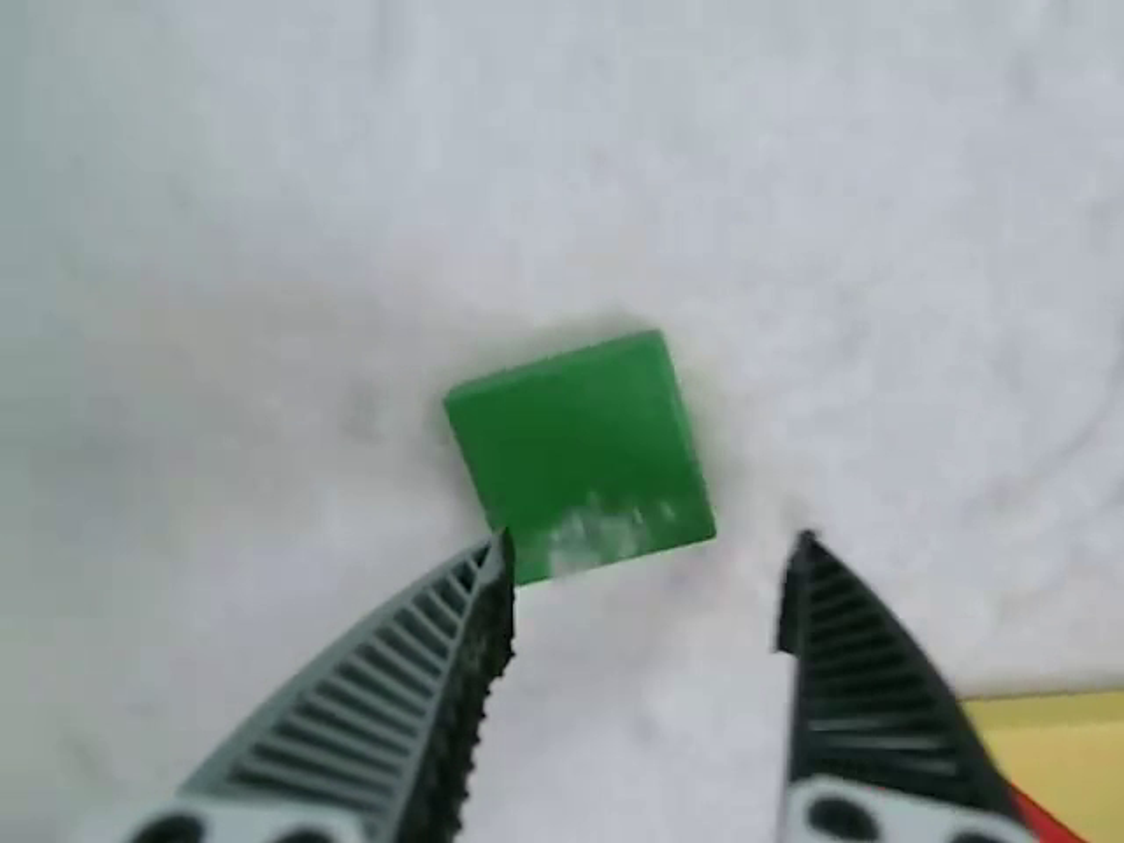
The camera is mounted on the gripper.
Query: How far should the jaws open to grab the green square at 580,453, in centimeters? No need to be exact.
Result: around 4 centimeters
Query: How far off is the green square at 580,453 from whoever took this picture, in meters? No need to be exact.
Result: around 0.13 meters
